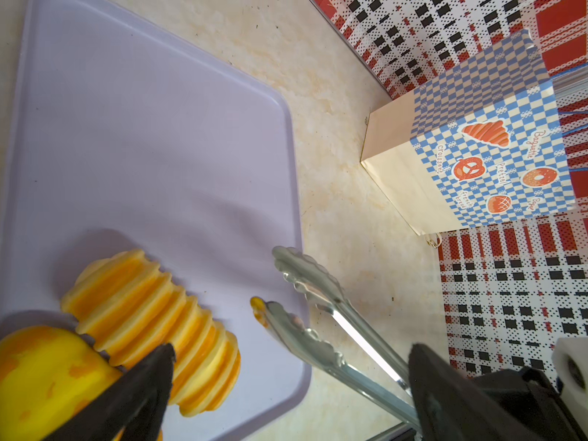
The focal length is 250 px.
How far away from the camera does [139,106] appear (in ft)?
0.756

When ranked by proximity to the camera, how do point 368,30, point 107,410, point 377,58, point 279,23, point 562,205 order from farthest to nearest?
1. point 377,58
2. point 368,30
3. point 562,205
4. point 279,23
5. point 107,410

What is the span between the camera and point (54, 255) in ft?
0.574

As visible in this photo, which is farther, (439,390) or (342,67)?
(342,67)

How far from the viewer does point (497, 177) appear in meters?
0.448

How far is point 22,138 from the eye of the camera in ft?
0.568

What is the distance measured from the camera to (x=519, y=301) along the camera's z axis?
2.066 ft

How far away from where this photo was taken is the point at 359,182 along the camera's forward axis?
49.2 centimetres

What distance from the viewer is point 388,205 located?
1.836 feet

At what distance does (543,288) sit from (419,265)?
0.967ft

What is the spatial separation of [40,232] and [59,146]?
6.3 cm

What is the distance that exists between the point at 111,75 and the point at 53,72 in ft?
0.131

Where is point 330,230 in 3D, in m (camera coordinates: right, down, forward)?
(0.059, 0.015, 0.402)

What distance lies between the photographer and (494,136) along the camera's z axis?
0.390 metres

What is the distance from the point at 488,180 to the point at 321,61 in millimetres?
371

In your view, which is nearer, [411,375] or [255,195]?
[411,375]

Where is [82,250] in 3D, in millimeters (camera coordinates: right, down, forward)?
(-161, 21, 186)

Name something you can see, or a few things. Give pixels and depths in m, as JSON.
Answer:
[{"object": "ridged loaf", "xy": [146, 305], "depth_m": 0.174}]
